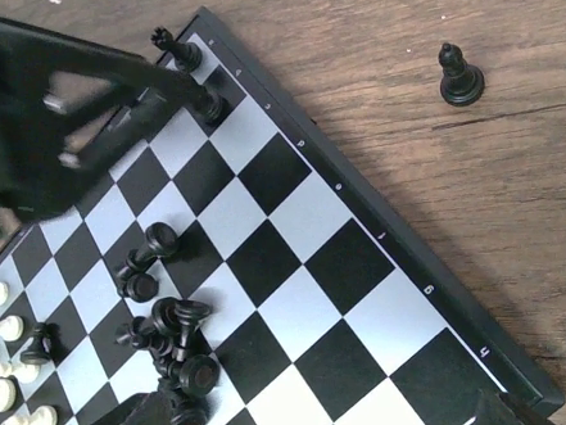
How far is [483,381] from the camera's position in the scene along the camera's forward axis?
0.180m

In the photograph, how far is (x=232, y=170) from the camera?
0.265m

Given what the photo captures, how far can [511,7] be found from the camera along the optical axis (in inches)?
8.96

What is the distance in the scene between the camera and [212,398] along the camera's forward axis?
23.8cm

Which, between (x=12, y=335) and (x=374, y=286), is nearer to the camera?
(x=374, y=286)

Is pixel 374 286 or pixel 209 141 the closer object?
pixel 374 286

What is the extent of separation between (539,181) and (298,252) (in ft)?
0.357

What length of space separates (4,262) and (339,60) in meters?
0.259

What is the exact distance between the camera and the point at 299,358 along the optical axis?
22.0 cm

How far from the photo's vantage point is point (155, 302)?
0.247m

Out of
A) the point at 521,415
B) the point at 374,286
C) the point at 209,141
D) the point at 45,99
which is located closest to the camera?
the point at 521,415

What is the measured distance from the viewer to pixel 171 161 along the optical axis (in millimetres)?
290

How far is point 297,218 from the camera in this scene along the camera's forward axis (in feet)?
0.781

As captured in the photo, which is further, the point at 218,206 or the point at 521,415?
the point at 218,206

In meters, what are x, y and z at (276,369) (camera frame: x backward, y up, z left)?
(-0.224, -0.071, 0.003)

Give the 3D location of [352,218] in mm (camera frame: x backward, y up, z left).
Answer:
(-223, -3, -31)

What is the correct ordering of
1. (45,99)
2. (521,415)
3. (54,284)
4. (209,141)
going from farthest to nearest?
(54,284) → (209,141) → (45,99) → (521,415)

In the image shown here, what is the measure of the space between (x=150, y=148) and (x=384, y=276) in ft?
0.539

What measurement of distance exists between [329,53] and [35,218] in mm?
168

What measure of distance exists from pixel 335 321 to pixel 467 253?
0.064 meters

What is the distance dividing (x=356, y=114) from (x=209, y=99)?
8.0 centimetres

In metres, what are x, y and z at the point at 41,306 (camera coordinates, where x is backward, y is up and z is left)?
(-0.316, -0.059, 0.150)

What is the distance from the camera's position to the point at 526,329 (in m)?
0.191
